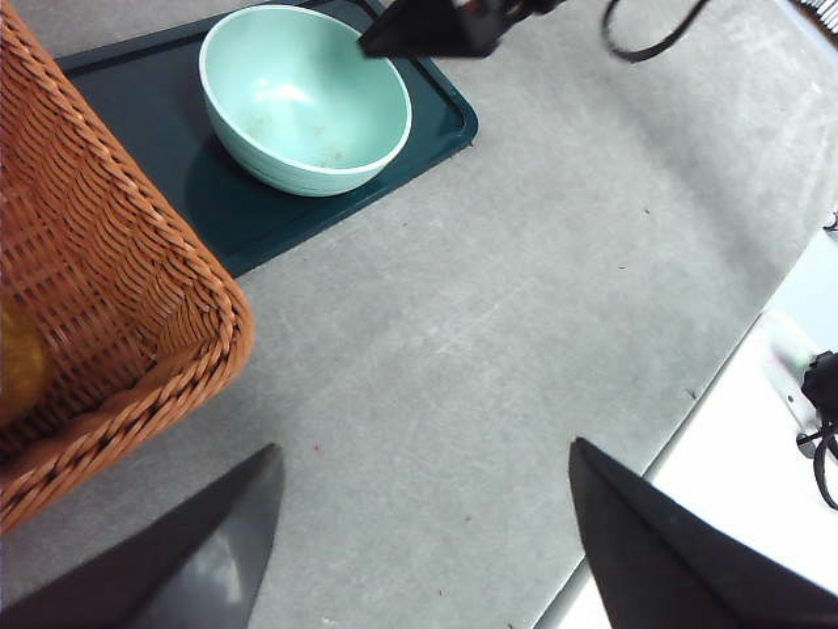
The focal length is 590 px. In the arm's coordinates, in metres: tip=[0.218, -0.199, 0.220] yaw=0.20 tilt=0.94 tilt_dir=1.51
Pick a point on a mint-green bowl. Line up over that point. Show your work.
Mint-green bowl: at (312, 114)
Spot straight below the gripper: (293, 580)
Gap right in the image: about -0.024 m, ignoring height (the point only appears right of the landing spot because of the viewpoint)
Gap up in the image: about 0.281 m
Image right, in the arm's axes = (cos(yaw), sin(yaw)) = (cos(0.20), sin(0.20)) = (0.980, 0.199)
Image up, in the arm's axes = (-sin(yaw), cos(yaw)) = (-0.199, 0.980)
Move = gap right * image right + gap up * image up = -0.024 * (0.980, 0.199) + 0.281 * (-0.199, 0.980) = (-0.079, 0.271) m
New position = tip + move = (0.218, -0.199) + (-0.079, 0.271) = (0.139, 0.072) m
Length of the move = sqrt((-0.079)^2 + 0.271^2) = 0.282 m
Lined up to begin with (within 0.02 m)? 0.282 >= 0.02, so no
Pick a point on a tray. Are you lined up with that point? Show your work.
Tray: at (140, 84)
Spot straight below the gripper: (293, 580)
Gap right in the image: about -0.125 m
Gap up in the image: about 0.267 m
Image right, in the arm's axes = (cos(yaw), sin(yaw)) = (cos(0.20), sin(0.20)) = (0.980, 0.199)
Image up, in the arm's axes = (-sin(yaw), cos(yaw)) = (-0.199, 0.980)
Move = gap right * image right + gap up * image up = -0.125 * (0.980, 0.199) + 0.267 * (-0.199, 0.980) = (-0.176, 0.237) m
New position = tip + move = (0.218, -0.199) + (-0.176, 0.237) = (0.042, 0.038) m
Length of the move = sqrt((-0.176)^2 + 0.237^2) = 0.295 m
Lined up (within 0.02 m)? 0.295 >= 0.02, so no
